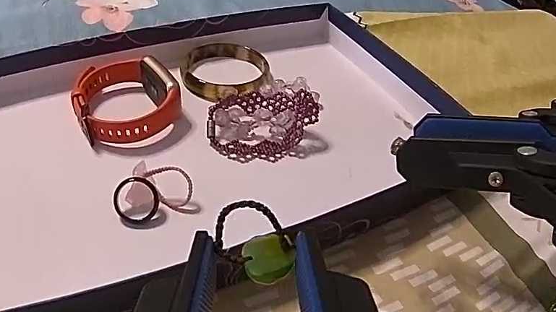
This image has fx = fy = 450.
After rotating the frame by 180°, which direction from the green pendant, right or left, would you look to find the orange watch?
right
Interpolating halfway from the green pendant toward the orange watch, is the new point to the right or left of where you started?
left
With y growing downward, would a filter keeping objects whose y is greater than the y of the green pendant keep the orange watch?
no
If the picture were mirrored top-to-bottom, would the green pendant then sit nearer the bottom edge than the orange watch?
no
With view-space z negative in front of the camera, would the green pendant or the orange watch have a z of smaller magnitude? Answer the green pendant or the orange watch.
the green pendant
